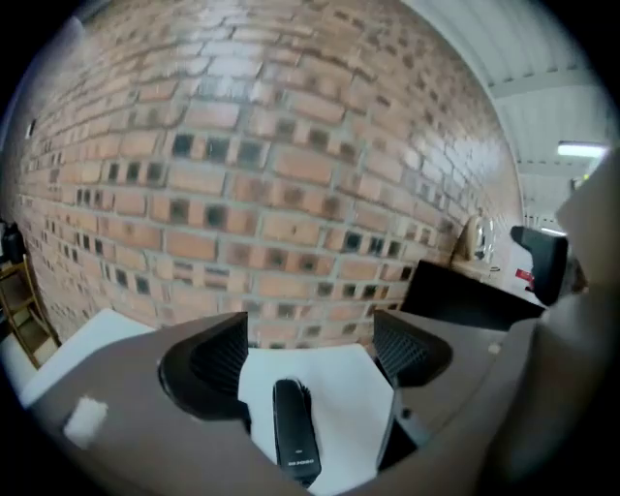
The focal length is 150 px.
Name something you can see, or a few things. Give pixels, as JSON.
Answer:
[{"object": "black telephone", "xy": [295, 442]}, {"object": "white table", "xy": [334, 383]}]

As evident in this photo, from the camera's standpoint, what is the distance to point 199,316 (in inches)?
13.42
